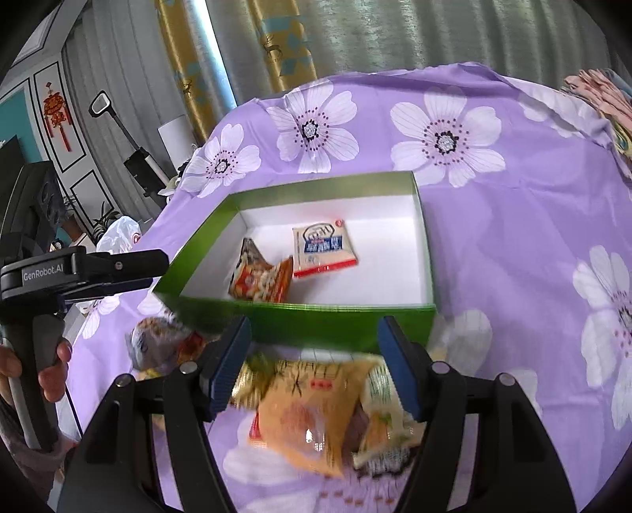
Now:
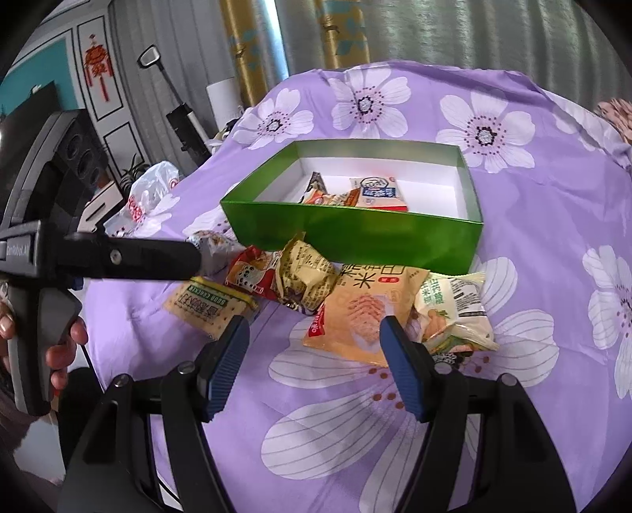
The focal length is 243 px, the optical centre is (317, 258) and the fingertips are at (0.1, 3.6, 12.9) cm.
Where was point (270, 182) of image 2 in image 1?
[206, 251]
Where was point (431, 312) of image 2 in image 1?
[374, 416]
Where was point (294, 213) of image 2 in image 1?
[221, 309]
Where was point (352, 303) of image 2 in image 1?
[284, 413]
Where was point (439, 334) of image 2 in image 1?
[378, 446]
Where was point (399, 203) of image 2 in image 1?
[347, 256]
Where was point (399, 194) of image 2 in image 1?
[347, 243]
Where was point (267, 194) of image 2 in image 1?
[204, 269]
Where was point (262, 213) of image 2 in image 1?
[190, 306]
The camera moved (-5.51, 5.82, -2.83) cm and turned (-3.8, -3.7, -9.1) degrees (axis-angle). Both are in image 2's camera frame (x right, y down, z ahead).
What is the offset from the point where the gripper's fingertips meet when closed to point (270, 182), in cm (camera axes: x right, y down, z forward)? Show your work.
In image 1: (206, 251)
Lens distortion: too large to triangulate
Depth by eye ≈ 33.9 cm
Right of the camera ≈ -6.9 cm
Down from the camera ≈ -11.1 cm
From the fingertips = (right, down, depth) - fingertips = (-6.9, -11.1, 33.9) - (0.1, 3.6, 12.9) = (-7.0, -14.7, 21.0) cm
Between the fingers? no
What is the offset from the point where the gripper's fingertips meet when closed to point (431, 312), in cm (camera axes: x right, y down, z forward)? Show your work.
In image 1: (374, 416)
Lens distortion: too large to triangulate
Depth by eye ≈ 16.3 cm
Right of the camera ≈ 8.5 cm
Down from the camera ≈ 4.1 cm
From the fingertips = (right, down, depth) - fingertips = (8.5, 4.1, 16.3) - (0.1, 3.6, 12.9) = (8.4, 0.5, 3.4) cm
Between the fingers? no
